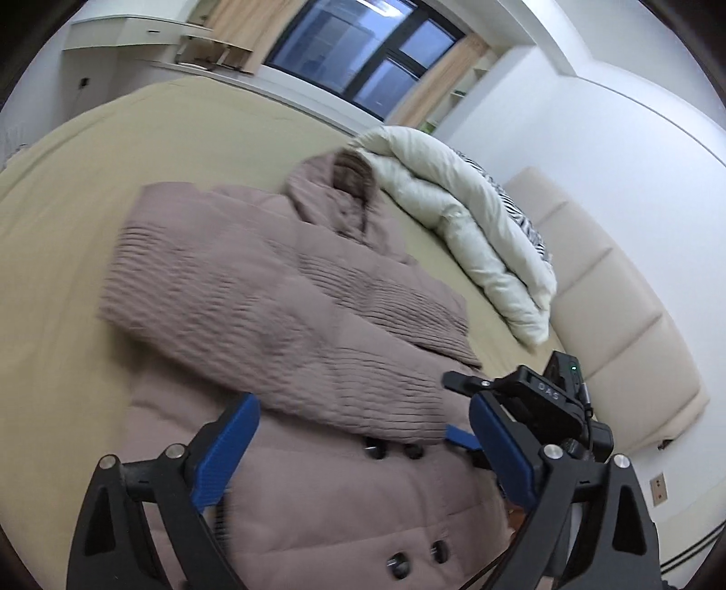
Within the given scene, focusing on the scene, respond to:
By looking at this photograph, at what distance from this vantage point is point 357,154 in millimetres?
541

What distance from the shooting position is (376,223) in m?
0.50

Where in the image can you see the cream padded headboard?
(603,290)

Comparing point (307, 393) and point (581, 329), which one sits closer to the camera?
point (307, 393)

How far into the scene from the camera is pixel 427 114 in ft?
7.36

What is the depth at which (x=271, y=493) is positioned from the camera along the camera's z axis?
14.8cm

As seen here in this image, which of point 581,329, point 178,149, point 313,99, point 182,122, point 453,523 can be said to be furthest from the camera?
point 313,99

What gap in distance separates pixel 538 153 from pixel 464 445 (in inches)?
91.08

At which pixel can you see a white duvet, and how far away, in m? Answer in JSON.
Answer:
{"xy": [458, 217], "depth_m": 0.762}

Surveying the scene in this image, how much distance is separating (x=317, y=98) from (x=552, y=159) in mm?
2235

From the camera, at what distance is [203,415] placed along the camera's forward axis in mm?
162

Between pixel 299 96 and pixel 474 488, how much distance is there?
2.74m

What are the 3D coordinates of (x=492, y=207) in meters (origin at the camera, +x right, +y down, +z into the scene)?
(0.382, -0.314, 0.720)

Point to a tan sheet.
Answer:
(113, 149)

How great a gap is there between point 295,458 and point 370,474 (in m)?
0.07

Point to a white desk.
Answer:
(137, 35)

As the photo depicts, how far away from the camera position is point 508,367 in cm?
54.1

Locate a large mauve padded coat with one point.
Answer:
(290, 318)

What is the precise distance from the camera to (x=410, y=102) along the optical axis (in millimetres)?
2182

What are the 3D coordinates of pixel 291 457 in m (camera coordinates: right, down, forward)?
(-0.051, 0.102, 0.175)

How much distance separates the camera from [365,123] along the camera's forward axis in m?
2.46

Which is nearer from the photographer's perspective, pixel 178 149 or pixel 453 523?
pixel 453 523
